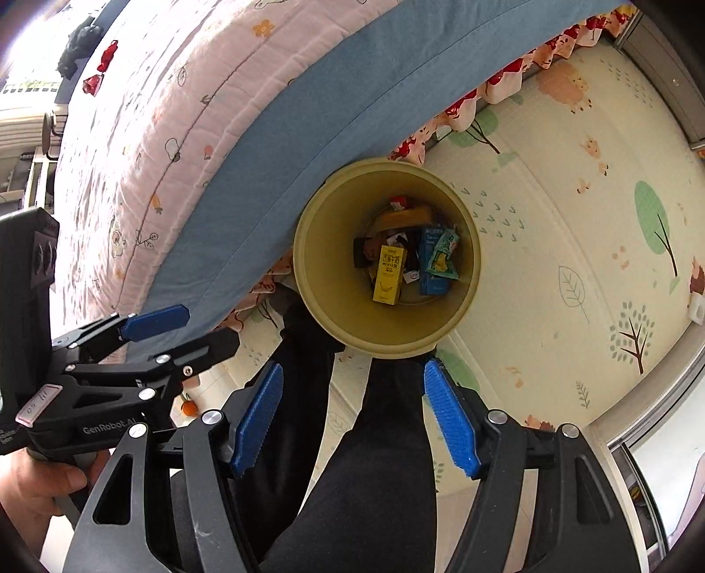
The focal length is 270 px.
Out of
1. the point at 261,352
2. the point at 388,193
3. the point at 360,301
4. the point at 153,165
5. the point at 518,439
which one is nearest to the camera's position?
the point at 518,439

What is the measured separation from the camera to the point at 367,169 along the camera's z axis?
362 millimetres

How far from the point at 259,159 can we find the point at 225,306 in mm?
373

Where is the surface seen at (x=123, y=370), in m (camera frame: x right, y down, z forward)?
(-0.098, 0.032, 0.083)

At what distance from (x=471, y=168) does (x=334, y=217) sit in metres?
0.347

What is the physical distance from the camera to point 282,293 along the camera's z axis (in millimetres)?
733

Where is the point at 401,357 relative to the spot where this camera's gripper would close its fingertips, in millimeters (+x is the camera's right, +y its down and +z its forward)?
(74, 54, 259)

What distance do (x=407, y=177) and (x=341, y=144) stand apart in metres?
0.118

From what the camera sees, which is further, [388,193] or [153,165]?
[388,193]

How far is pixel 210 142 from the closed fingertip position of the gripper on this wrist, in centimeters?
21.7

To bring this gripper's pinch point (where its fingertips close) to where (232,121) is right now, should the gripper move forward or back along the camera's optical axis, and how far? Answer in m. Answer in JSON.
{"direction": "forward", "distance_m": 0.045}

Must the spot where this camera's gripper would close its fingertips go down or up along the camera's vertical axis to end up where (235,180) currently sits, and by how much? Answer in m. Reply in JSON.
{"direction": "up", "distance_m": 0.159}

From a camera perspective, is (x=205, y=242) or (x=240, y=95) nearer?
(x=240, y=95)

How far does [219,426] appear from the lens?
2.75 inches

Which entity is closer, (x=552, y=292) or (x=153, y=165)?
(x=153, y=165)

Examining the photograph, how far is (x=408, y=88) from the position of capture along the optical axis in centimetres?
25.2

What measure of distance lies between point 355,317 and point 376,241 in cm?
20.3

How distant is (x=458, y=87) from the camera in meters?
0.282

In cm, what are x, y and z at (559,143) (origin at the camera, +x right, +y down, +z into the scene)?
(49.9, -36.4, 42.1)

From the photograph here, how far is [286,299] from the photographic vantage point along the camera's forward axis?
73.7 cm

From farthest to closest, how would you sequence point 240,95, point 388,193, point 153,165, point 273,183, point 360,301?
point 360,301 > point 388,193 > point 273,183 > point 153,165 > point 240,95

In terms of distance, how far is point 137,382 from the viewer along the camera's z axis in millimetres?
85

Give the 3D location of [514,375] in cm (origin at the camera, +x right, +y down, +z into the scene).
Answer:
(41.3, 20.0, 57.1)

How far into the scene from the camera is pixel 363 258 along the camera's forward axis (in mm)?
620

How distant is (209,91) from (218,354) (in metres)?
0.206

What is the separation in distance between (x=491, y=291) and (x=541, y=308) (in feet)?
0.450

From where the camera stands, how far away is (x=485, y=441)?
0.067 metres
